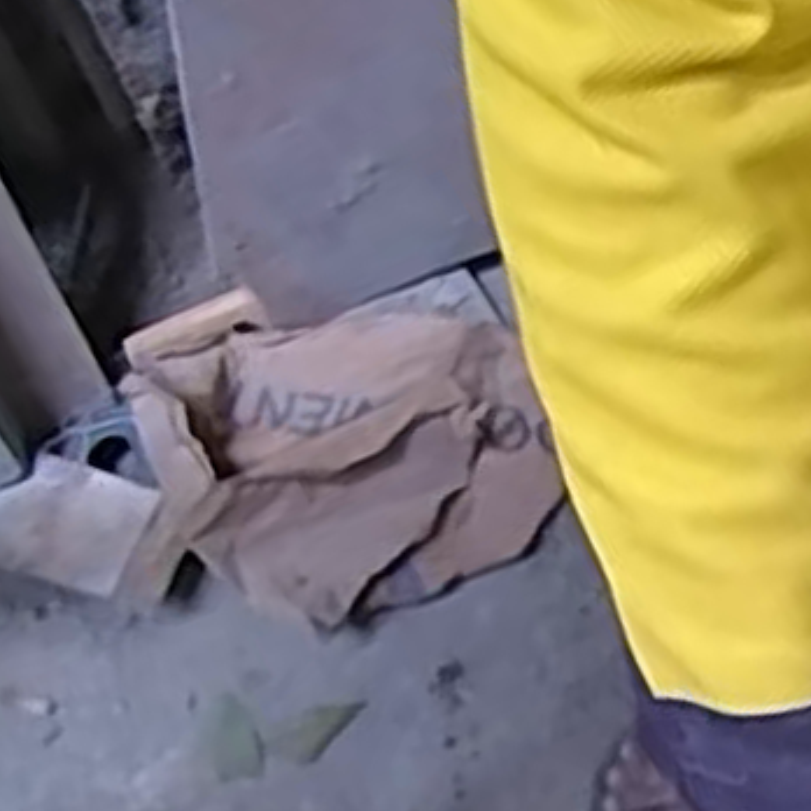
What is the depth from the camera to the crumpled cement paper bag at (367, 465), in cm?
126.9
